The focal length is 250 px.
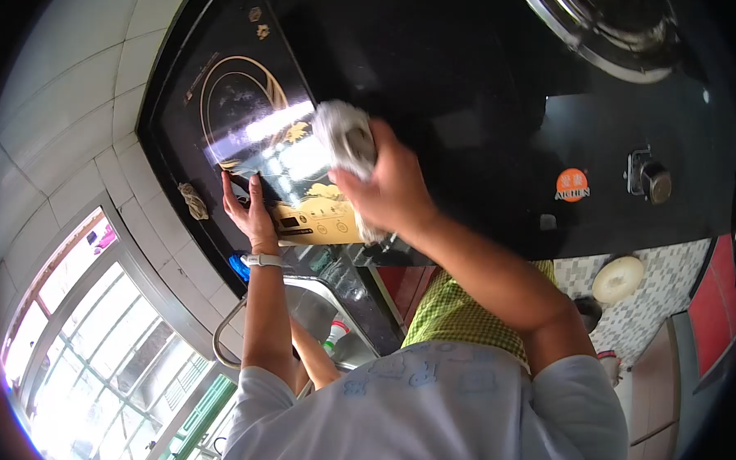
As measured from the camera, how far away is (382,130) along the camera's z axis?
0.231 m

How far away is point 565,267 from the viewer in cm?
102.7

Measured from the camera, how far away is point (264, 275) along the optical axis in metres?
0.377

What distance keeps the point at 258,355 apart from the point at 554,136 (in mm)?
701

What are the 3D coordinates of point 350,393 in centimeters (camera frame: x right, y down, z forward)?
(-1.7, 16.5, 21.7)

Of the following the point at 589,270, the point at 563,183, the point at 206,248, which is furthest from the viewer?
the point at 589,270

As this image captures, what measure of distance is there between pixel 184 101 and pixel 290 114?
0.899ft

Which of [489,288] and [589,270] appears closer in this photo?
[489,288]

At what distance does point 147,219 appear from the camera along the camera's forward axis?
1.850 ft

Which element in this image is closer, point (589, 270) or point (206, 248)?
point (206, 248)

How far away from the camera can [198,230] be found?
72.2 cm

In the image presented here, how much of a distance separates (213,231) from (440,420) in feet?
2.723

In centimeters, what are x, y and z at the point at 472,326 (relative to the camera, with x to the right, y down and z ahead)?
(17.0, 15.6, 36.4)

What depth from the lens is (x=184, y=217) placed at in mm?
681

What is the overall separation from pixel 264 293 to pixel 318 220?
146 mm

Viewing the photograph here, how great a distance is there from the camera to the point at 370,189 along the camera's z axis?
232 millimetres

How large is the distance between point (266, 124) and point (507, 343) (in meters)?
0.465

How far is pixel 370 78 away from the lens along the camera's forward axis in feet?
2.792

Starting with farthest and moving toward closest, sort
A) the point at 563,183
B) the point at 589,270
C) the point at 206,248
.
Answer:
the point at 589,270 → the point at 206,248 → the point at 563,183

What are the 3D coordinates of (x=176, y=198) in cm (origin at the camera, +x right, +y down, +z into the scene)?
(-62.6, -10.1, 65.1)

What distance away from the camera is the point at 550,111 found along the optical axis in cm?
43.2

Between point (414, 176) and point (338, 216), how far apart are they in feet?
0.462
